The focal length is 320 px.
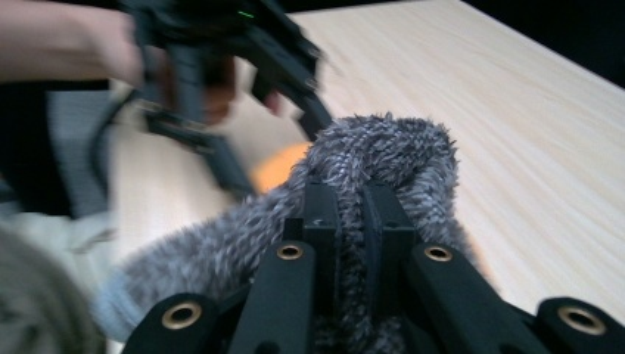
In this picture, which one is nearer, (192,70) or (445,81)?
(192,70)

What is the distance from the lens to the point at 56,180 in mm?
421

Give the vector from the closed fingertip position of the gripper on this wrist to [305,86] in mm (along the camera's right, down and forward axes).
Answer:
(-12, -56, 63)

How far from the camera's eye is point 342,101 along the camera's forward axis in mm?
369

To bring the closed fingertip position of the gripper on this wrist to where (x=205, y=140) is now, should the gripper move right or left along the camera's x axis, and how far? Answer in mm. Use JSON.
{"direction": "left", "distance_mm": 57}

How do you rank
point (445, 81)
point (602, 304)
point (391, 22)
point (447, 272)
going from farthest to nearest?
1. point (391, 22)
2. point (445, 81)
3. point (602, 304)
4. point (447, 272)

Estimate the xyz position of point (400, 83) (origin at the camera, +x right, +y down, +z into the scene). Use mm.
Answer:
(111, -117, 402)

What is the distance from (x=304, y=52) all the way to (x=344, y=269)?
0.138 meters

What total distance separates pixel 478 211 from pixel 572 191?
10.2cm

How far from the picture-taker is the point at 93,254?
0.309 meters

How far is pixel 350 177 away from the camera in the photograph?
97 millimetres

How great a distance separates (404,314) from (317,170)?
0.049 meters

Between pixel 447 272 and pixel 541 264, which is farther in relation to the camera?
pixel 541 264

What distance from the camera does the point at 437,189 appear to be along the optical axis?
0.108 metres

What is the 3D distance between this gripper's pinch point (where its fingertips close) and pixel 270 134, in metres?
0.222

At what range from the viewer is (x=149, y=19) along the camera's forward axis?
0.517 feet

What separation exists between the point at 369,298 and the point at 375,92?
13.29 inches

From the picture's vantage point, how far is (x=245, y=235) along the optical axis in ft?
0.282

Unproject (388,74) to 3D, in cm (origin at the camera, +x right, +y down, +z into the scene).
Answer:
(9.9, -13.3, 41.6)

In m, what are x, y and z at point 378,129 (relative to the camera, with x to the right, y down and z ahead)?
(0.022, -0.016, 0.105)

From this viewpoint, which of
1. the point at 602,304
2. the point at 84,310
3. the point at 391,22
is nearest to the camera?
the point at 602,304

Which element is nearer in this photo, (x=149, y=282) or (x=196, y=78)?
(x=149, y=282)

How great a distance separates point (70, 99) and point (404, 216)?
1.809 meters

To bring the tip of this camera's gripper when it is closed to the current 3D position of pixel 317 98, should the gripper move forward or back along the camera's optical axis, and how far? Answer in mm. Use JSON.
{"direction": "forward", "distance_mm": 66}

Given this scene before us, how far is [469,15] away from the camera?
0.567m

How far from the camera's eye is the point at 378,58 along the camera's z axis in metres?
0.443

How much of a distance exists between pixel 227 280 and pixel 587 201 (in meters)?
0.333
